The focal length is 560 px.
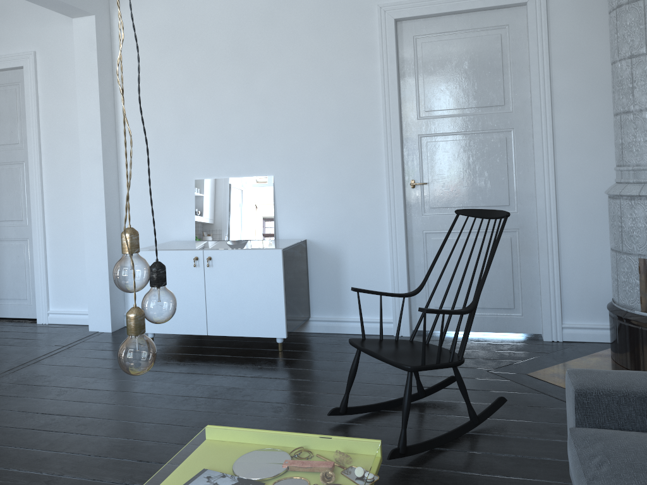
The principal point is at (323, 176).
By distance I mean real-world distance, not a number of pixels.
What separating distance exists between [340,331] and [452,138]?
1688 mm

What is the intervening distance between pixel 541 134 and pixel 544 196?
0.42 metres

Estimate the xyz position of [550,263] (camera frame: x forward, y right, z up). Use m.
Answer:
(3.83, 1.57, -0.60)

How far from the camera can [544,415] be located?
272 centimetres

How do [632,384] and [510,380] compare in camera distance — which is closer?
[632,384]

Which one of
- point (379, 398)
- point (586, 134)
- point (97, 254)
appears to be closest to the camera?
point (379, 398)

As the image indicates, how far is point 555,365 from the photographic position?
3.38 metres

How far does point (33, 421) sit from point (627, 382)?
9.34 ft

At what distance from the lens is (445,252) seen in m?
4.11

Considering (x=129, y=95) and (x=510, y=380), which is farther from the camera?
(x=129, y=95)

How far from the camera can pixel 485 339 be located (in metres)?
3.96

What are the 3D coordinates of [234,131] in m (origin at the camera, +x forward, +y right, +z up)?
(4.51, -0.73, 0.37)

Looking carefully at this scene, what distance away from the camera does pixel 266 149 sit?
444cm

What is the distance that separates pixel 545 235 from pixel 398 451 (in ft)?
6.80

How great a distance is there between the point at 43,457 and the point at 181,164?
2.52 meters

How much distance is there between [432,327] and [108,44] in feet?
11.8

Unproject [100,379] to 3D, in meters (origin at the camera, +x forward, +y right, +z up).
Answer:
(3.55, -1.42, -1.29)

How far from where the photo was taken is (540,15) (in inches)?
150

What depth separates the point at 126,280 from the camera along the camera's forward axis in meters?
1.11

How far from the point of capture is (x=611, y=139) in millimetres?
3737

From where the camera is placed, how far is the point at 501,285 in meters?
4.00

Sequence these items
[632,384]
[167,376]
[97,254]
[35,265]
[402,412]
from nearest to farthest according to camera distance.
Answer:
[632,384], [402,412], [167,376], [97,254], [35,265]

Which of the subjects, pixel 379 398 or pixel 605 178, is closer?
pixel 379 398
